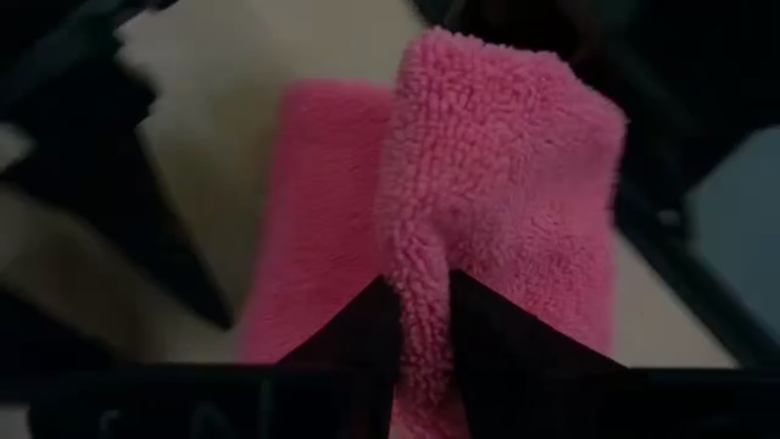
To line the hand up with the pink towel seen at (489, 209), how far left or right, and how far up or down? (in meters)
Answer:
right by 0.015 m, then up by 0.024 m
